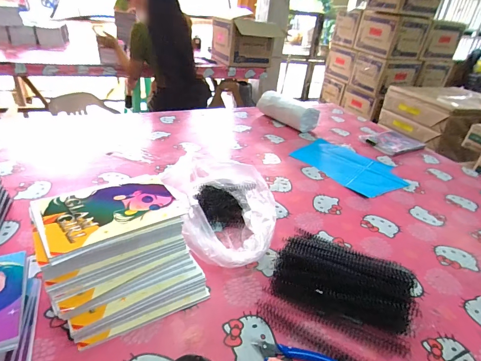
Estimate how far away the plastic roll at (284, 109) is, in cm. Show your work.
Edges: (260, 97), (317, 124)
True size ~ 26.4 cm
Size in pixels = sqrt((317 - 260)**2 + (124 - 97)**2) = 63 px
Focal length ~ 300 px
Depth = focal length * true size / size in pixels = 300 * 26.4 / 63 = 125.7 cm
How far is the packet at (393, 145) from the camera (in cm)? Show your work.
Edges: (361, 137), (425, 145)
True size ~ 25.2 cm
Size in pixels = sqrt((425 - 361)**2 + (145 - 137)**2) = 64 px
Depth = focal length * true size / size in pixels = 300 * 25.2 / 64 = 118.1 cm
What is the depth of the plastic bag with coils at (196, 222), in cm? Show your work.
Edges: (161, 181), (265, 181)
True size ~ 22.4 cm
Size in pixels = 265 - 161 = 104 px
Depth = focal length * true size / size in pixels = 300 * 22.4 / 104 = 64.6 cm
